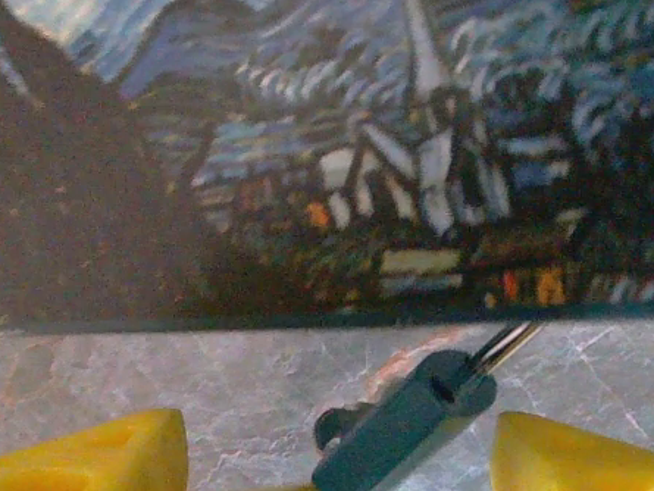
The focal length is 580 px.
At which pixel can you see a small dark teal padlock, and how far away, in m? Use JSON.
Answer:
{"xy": [406, 429], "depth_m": 0.083}

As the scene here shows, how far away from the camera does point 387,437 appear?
84 millimetres

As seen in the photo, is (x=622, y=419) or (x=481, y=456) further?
(x=481, y=456)

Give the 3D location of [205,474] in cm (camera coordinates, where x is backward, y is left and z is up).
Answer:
(-22.3, 4.6, -8.7)

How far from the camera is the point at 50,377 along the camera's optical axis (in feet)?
0.79

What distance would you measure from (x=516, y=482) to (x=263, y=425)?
4.95 inches

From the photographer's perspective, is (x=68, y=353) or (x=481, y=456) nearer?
(x=481, y=456)

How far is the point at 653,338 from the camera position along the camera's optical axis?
0.416 feet

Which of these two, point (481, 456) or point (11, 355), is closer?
point (481, 456)

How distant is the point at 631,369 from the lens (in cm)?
13.2

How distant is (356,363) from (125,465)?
0.328 feet

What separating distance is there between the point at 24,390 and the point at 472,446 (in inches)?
7.79

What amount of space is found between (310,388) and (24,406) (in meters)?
0.16

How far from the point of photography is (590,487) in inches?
2.66

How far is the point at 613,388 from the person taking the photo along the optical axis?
5.36 inches

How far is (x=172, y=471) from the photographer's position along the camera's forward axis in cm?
8.9

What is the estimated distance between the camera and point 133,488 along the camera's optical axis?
0.238 feet

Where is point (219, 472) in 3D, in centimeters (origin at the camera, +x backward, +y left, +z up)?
(-21.9, 4.0, -8.5)

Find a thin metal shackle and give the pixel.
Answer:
[510,341]
